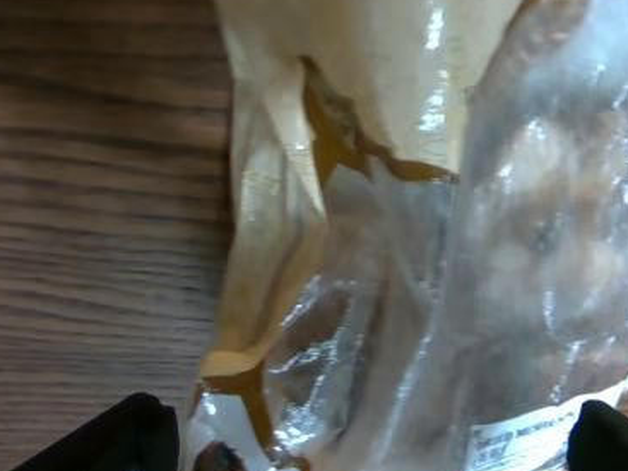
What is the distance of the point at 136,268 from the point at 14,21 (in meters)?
0.06

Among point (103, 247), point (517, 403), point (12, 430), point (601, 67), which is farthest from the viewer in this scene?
point (12, 430)

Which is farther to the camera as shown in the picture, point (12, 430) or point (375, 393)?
point (12, 430)

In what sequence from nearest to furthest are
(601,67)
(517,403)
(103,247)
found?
(601,67) → (517,403) → (103,247)

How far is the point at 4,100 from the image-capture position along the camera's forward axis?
0.388ft

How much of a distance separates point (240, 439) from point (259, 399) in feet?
0.04

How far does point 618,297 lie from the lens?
0.11 meters

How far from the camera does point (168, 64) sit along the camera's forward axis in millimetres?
115

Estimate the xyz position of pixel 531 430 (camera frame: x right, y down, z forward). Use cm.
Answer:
(4.8, 4.3, 11.9)

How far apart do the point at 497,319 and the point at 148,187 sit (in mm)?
81

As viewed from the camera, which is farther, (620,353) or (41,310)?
(41,310)

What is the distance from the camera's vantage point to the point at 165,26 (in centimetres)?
11.2

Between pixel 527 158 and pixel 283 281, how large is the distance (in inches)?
1.98

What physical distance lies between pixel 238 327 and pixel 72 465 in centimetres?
4.5

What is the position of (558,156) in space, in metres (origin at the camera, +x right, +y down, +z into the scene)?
(0.044, -0.014, 0.096)

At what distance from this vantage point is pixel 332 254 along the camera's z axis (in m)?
0.10

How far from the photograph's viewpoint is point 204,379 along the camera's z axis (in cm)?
11.1

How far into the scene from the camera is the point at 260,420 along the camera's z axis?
113 mm

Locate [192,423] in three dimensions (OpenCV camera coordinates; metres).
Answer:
(-0.024, 0.038, 0.116)

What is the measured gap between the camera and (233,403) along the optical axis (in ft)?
0.37

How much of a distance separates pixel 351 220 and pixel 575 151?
1.69 inches

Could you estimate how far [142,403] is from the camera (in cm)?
9.2

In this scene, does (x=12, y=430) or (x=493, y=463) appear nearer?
(x=493, y=463)
